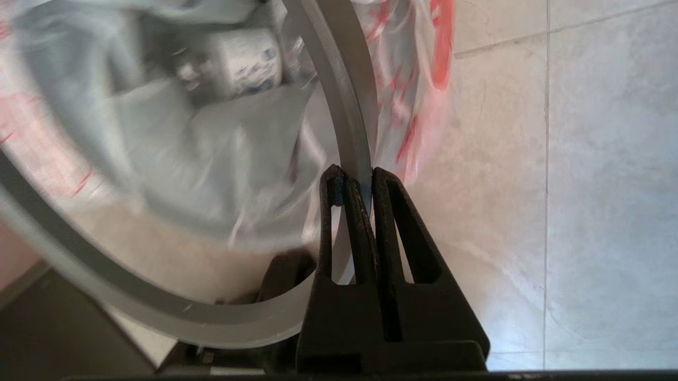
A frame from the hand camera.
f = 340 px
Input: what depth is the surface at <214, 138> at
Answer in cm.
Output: About 25.6 cm.
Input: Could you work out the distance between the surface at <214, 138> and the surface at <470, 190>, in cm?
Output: About 40.1 cm.
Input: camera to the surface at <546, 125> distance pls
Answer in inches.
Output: About 17.8 in.
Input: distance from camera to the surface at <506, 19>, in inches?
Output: About 15.6 in.
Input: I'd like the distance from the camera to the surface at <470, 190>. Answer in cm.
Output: About 52.3 cm.
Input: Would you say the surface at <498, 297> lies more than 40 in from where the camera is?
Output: No.
